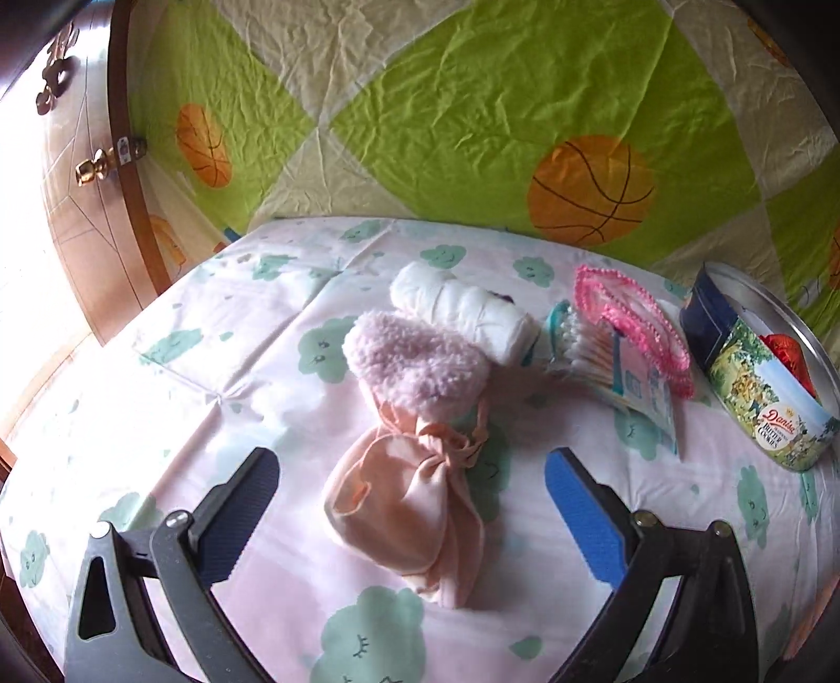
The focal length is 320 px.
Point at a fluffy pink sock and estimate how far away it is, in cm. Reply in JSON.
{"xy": [413, 364], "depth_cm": 14.4}
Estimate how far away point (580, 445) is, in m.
0.16
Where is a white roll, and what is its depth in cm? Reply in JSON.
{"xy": [464, 309], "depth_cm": 16.3}
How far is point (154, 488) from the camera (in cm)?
13.0
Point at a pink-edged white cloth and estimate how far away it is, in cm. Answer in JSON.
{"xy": [630, 316], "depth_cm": 16.4}
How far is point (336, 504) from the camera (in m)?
0.11
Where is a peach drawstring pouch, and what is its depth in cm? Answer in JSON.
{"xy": [413, 504], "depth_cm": 11.9}
